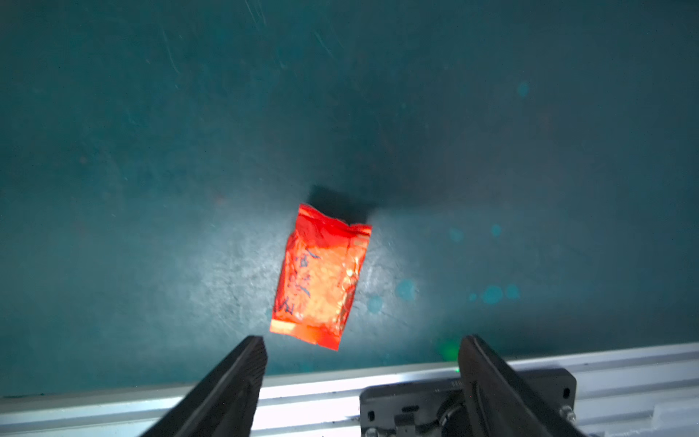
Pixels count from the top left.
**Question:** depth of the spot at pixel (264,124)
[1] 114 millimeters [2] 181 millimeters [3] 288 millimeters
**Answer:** [2]

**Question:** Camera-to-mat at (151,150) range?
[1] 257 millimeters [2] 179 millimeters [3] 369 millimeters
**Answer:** [2]

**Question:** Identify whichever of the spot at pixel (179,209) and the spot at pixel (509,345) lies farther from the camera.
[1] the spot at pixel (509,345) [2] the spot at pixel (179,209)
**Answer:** [1]

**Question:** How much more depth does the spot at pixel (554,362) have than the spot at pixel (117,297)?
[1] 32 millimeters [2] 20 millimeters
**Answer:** [1]

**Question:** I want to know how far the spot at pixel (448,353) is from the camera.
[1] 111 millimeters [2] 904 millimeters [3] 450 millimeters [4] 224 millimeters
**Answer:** [4]

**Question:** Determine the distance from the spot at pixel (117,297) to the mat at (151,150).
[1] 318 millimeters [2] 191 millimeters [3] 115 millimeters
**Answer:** [3]

